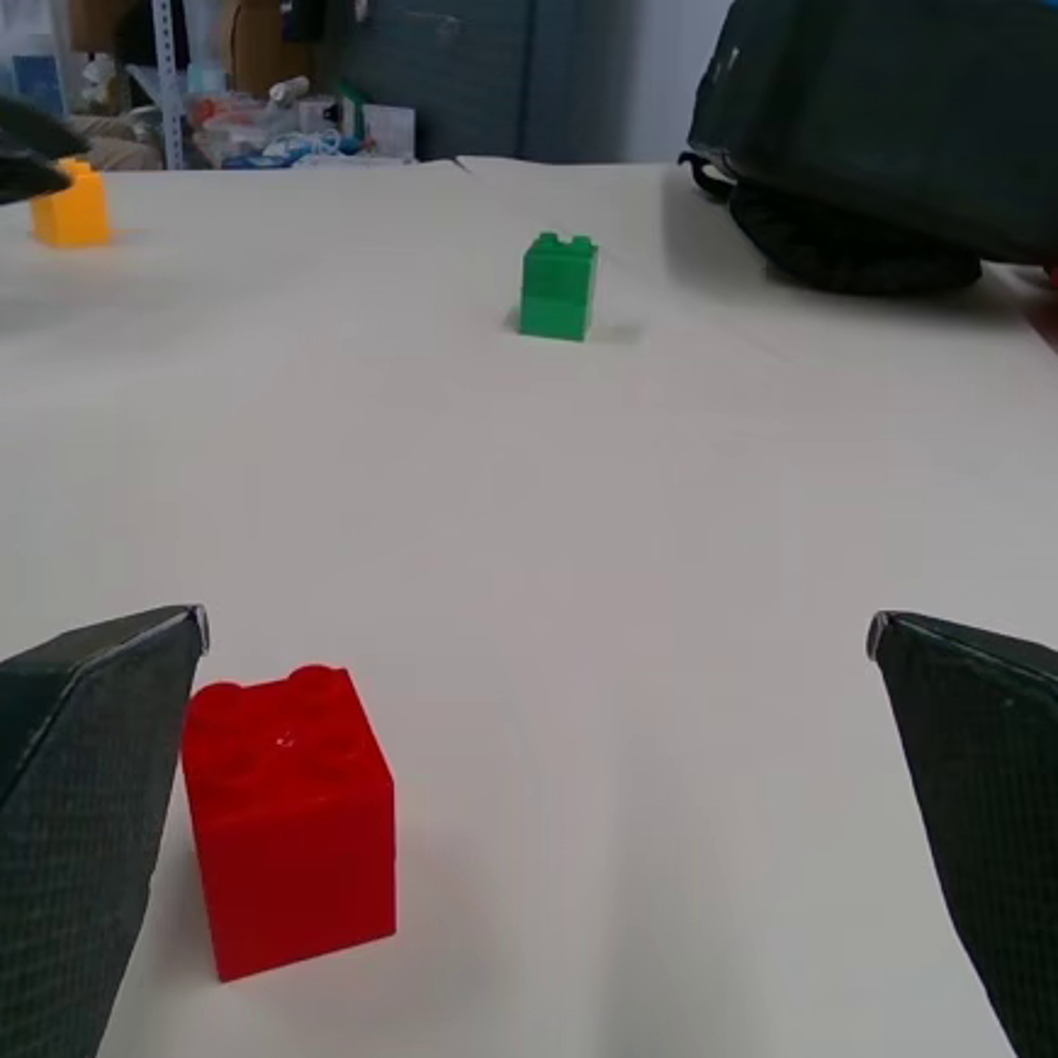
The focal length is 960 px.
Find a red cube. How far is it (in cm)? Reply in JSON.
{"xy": [293, 820], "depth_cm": 14.7}
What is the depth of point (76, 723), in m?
0.070
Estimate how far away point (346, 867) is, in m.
0.156
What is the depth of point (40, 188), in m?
0.378
